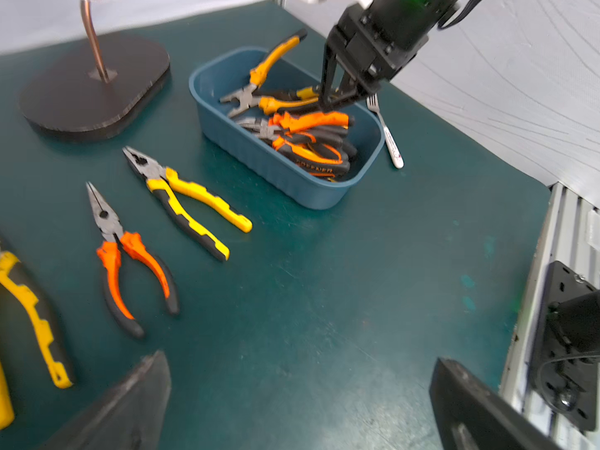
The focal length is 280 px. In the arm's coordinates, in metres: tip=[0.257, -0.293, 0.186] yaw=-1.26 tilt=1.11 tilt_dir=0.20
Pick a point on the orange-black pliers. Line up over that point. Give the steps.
Orange-black pliers: at (107, 220)
Where the gripper would land: (253, 409)
Gap right in the picture ≈ -0.158 m
Gap up in the picture ≈ 0.144 m
Picture right, in the arm's axes = (cos(yaw), sin(yaw)) = (cos(-1.26), sin(-1.26)) = (0.306, -0.952)
Picture up, in the arm's axes = (-sin(yaw), cos(yaw)) = (0.952, 0.306)
Move = gap right · picture right + gap up · picture up = -0.158 · (0.306, -0.952) + 0.144 · (0.952, 0.306) = (0.089, 0.194) m
Target = tip + move = (0.257, -0.293) + (0.089, 0.194) = (0.346, -0.099) m
Length of the move = √(0.089² + 0.194²) = 0.213 m
Already lined up (within 0.02 m)? 0.213 ≥ 0.02, so no
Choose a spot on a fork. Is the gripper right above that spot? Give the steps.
Fork: at (394, 149)
Where the gripper would land: (253, 409)
Gap right in the picture ≈ 0.195 m
Gap up in the picture ≈ 0.333 m
Picture right, in the arm's axes = (cos(yaw), sin(yaw)) = (cos(-1.26), sin(-1.26)) = (0.306, -0.952)
Picture up, in the arm's axes = (-sin(yaw), cos(yaw)) = (0.952, 0.306)
Move = gap right · picture right + gap up · picture up = 0.195 · (0.306, -0.952) + 0.333 · (0.952, 0.306) = (0.377, -0.084) m
Target = tip + move = (0.257, -0.293) + (0.377, -0.084) = (0.634, -0.377) m
Length of the move = √(0.377² + (-0.084)²) = 0.386 m
Lined up (within 0.02 m)? 0.386 ≥ 0.02, so no
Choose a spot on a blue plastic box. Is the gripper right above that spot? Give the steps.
Blue plastic box: at (223, 75)
Where the gripper would land: (253, 409)
Gap right in the picture ≈ -0.082 m
Gap up in the picture ≈ 0.368 m
Picture right, in the arm's axes = (cos(yaw), sin(yaw)) = (cos(-1.26), sin(-1.26)) = (0.306, -0.952)
Picture up, in the arm's axes = (-sin(yaw), cos(yaw)) = (0.952, 0.306)
Move = gap right · picture right + gap up · picture up = -0.082 · (0.306, -0.952) + 0.368 · (0.952, 0.306) = (0.325, 0.191) m
Target = tip + move = (0.257, -0.293) + (0.325, 0.191) = (0.582, -0.102) m
Length of the move = √(0.325² + 0.191²) = 0.377 m
Lined up (within 0.02 m)? 0.377 ≥ 0.02, so no
